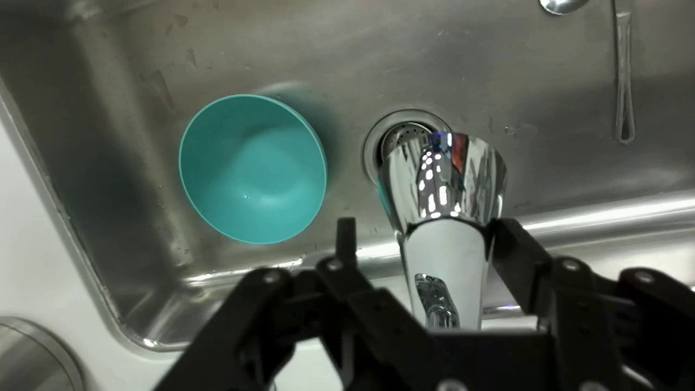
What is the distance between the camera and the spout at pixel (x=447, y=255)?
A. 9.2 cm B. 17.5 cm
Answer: B
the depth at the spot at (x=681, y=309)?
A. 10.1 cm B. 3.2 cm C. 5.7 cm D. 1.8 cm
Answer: A
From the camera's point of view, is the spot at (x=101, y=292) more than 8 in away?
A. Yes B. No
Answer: A
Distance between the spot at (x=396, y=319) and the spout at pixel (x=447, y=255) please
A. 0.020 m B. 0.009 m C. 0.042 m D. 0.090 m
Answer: D
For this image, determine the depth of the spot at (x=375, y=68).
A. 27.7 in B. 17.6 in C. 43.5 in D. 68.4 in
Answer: B
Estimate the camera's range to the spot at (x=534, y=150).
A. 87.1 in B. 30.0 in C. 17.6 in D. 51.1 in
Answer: C
